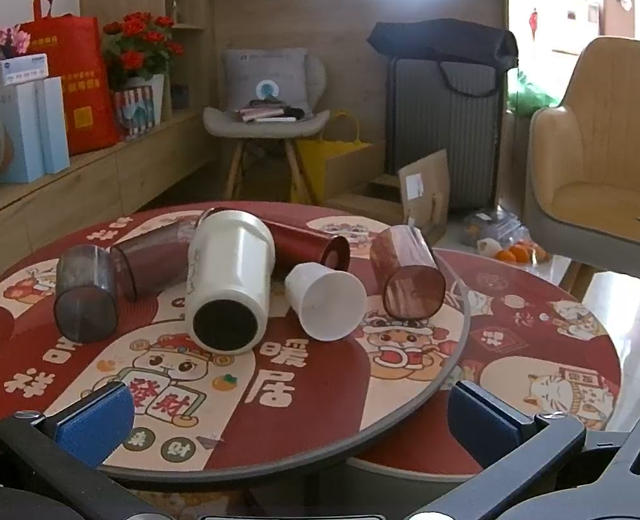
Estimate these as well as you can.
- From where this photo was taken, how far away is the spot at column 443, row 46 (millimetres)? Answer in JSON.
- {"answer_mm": 1698}
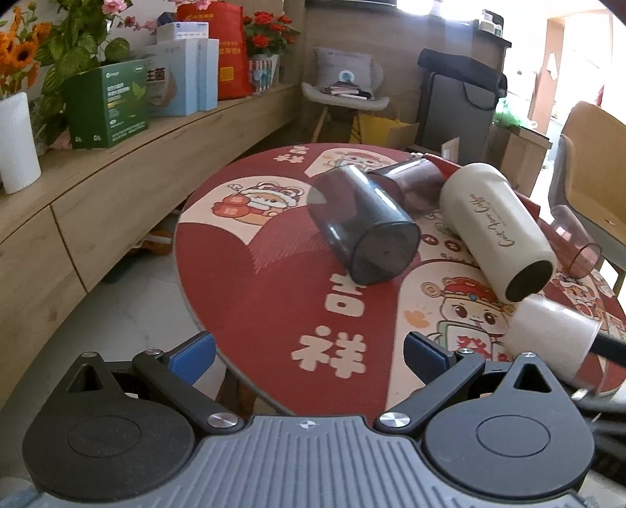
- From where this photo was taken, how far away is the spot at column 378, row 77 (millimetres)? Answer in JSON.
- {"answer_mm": 1474}
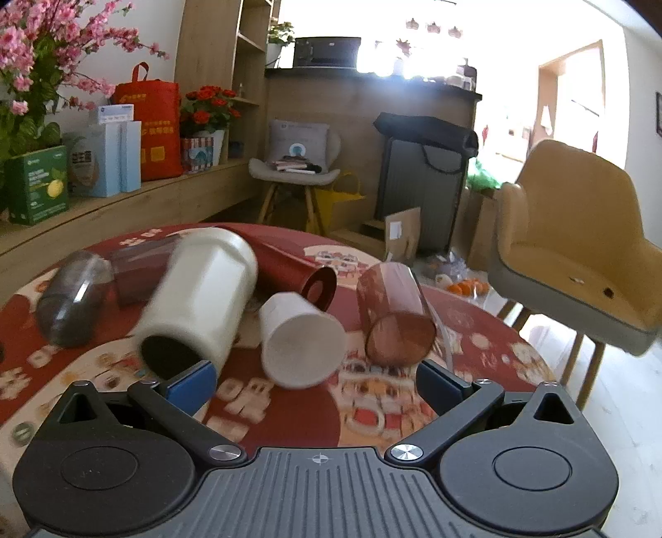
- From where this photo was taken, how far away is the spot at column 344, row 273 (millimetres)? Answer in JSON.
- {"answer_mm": 443}
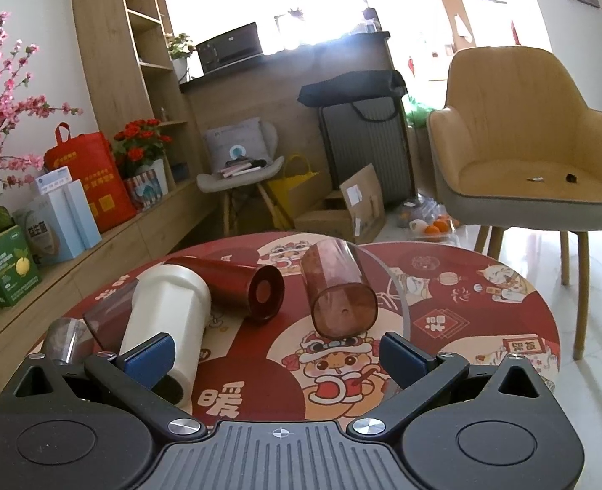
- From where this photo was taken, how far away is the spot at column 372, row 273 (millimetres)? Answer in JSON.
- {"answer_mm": 386}
